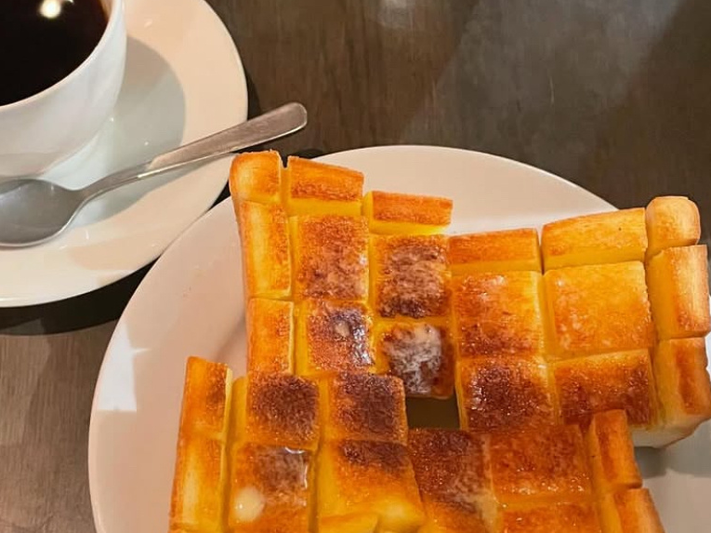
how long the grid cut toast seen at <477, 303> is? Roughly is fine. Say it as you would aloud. fourteen centimetres
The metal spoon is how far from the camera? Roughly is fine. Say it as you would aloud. forty-six centimetres
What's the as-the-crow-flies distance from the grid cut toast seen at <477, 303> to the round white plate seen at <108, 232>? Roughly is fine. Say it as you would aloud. twelve centimetres
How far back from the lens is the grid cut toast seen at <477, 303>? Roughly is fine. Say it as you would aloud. forty-three centimetres
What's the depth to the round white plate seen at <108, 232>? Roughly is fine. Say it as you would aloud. forty-six centimetres
